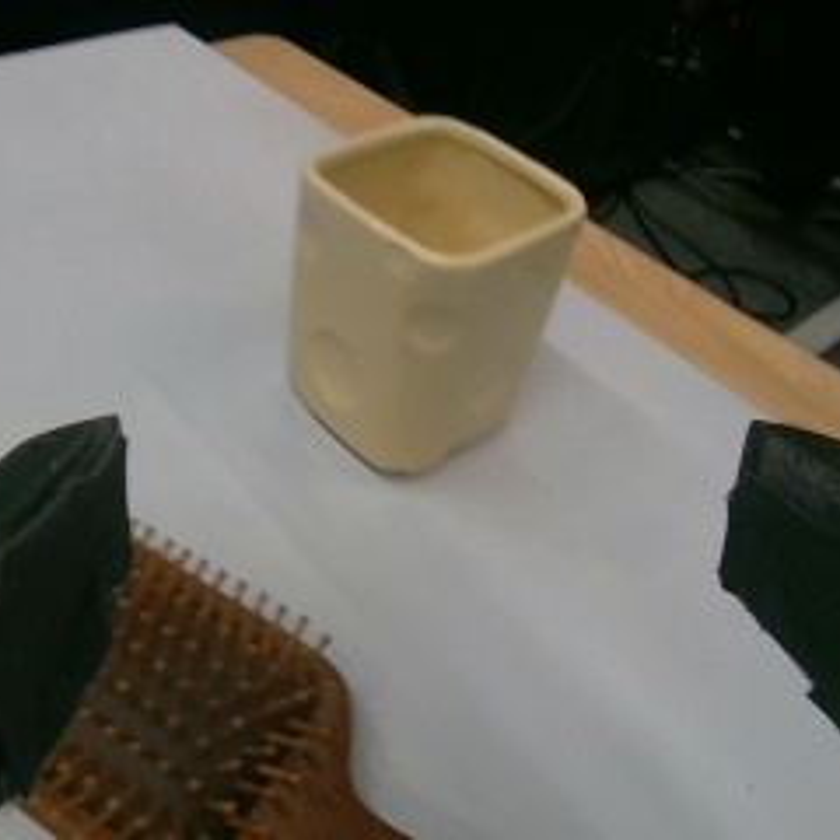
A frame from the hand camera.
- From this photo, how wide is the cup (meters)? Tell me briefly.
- Width-wise, the cup comes in at 0.095 m.
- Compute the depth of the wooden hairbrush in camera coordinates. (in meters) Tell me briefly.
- In this image, the depth of the wooden hairbrush is roughly 0.206 m.
